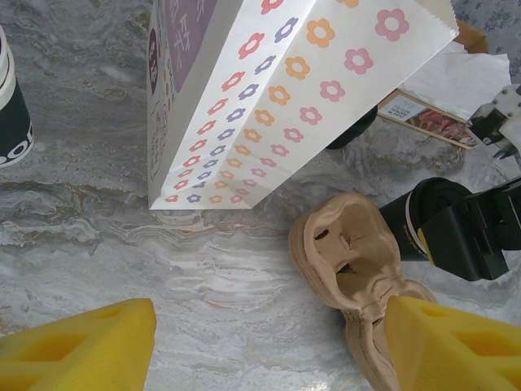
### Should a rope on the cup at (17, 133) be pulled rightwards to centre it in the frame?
yes

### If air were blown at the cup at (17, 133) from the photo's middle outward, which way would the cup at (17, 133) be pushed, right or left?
left

